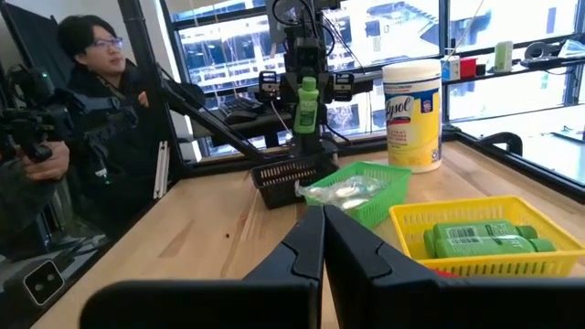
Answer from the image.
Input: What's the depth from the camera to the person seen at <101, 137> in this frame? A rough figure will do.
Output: 0.8 m.
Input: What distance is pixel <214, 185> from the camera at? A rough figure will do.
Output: 0.7 m.
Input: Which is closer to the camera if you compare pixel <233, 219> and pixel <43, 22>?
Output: Pixel <233, 219>.
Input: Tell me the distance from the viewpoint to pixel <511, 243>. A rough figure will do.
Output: 0.3 m.
